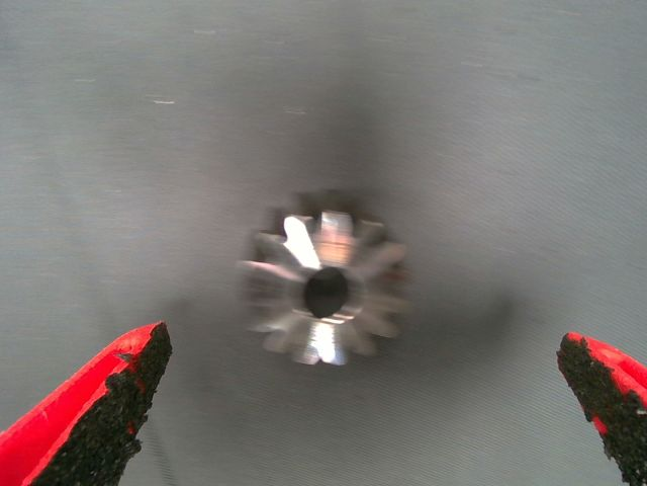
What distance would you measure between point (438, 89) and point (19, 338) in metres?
0.148

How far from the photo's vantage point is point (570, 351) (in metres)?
0.092

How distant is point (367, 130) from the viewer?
0.369 ft

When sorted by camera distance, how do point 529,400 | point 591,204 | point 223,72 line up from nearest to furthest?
point 223,72 → point 591,204 → point 529,400

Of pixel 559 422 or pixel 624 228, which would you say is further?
pixel 559 422

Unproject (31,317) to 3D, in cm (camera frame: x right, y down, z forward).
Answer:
(-9.2, 2.1, 12.1)

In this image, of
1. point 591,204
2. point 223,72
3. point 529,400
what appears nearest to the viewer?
point 223,72

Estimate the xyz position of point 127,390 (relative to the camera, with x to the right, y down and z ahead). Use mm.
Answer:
(-39, 28, 76)

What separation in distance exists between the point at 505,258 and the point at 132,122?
0.121 metres

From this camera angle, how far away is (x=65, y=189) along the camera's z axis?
4.31 inches

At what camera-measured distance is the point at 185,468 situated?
14.8 centimetres

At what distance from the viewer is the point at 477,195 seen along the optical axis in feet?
0.405

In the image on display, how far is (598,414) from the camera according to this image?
81 millimetres

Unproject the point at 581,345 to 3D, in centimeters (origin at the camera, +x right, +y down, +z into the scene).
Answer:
(5.7, 2.2, 8.8)

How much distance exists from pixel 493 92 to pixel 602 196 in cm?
5.2

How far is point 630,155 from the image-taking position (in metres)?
0.124

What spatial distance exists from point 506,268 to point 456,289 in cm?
1.8

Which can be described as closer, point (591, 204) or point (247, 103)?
point (247, 103)

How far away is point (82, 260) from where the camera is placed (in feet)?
0.382

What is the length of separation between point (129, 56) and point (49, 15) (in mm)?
19

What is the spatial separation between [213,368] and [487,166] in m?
0.110

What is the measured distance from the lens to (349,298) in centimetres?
10.2
